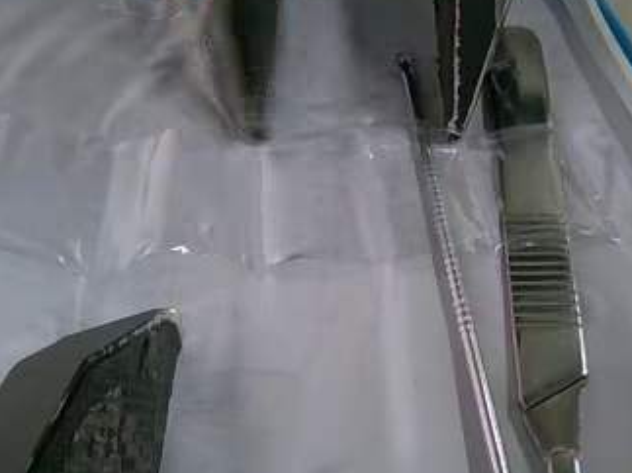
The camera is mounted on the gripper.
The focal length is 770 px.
Tell me the distance between the camera and the blue surgical instrument pack located at x=331, y=272.
Answer:
10.8 centimetres
Tell me the distance between the camera and the thin probe located at x=470, y=350.
Answer:
9.7 centimetres
Tell me the distance between the camera and the surface at x=366, y=438.
Answer:
9.0 centimetres
